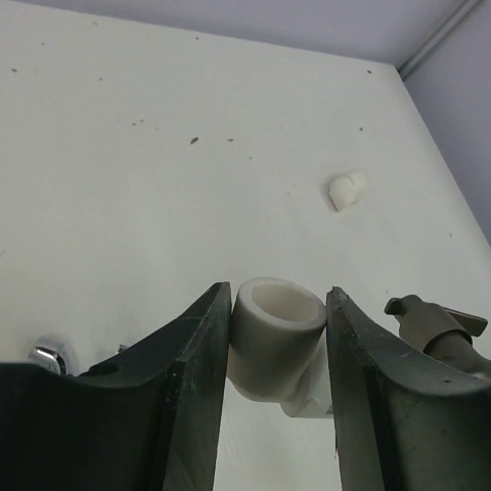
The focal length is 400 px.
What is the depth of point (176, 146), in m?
0.486
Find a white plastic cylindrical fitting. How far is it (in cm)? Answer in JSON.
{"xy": [287, 326], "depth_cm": 12.7}
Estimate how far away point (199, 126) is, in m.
0.517
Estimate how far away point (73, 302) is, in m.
0.360
